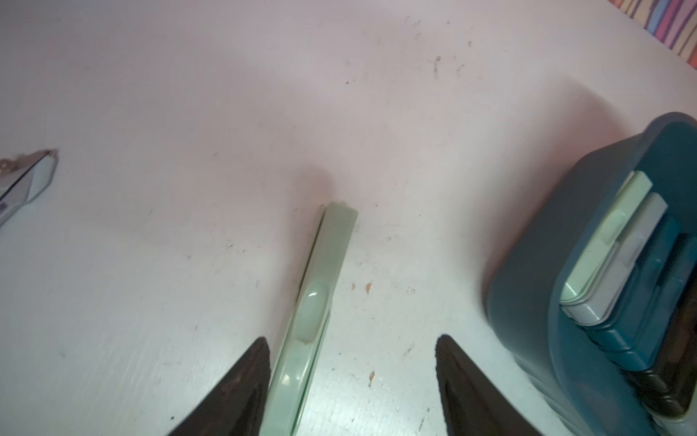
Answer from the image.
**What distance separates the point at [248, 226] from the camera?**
17.7 centimeters

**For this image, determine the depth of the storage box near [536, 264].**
17.6 centimeters

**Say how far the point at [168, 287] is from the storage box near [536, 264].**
25.6 centimeters

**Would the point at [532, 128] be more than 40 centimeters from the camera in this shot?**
No

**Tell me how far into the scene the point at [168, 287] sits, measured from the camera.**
16.1 centimeters

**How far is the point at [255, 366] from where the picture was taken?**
7.7 centimeters

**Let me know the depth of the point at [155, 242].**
16.2 centimeters

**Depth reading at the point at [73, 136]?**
15.7 centimeters

